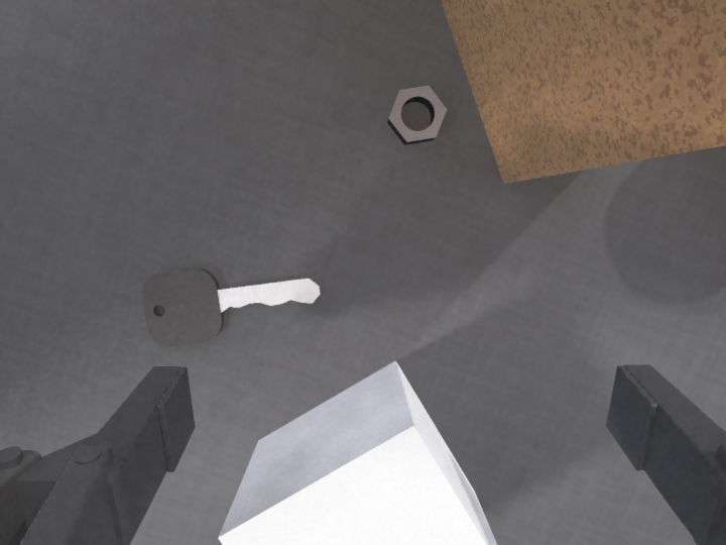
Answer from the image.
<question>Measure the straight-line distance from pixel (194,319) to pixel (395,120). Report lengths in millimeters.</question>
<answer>Roughly 93 mm</answer>
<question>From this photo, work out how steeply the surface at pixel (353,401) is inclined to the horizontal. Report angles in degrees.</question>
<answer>Roughly 90 degrees</answer>
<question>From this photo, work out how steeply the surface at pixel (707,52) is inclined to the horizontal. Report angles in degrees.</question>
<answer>Roughly 90 degrees</answer>
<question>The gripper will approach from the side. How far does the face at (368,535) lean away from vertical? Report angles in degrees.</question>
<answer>Roughly 90 degrees</answer>
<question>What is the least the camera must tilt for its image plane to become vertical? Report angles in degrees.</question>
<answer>Roughly 83 degrees</answer>
